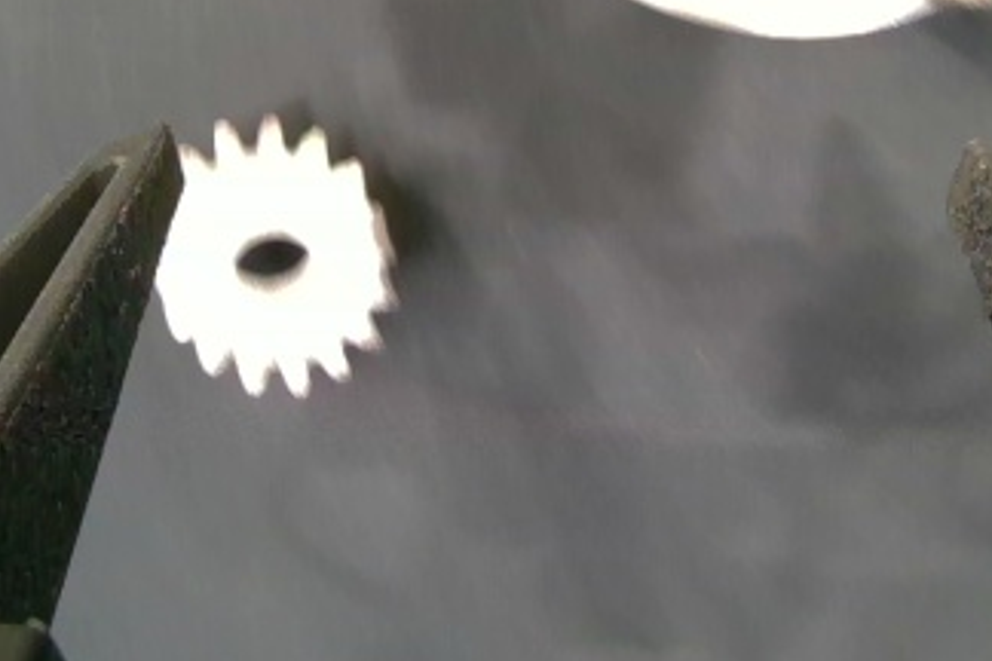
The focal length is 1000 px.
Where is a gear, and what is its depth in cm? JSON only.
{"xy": [277, 289], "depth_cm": 17.8}
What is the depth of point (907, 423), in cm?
20.3
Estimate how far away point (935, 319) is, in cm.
19.8
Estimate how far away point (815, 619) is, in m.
0.211
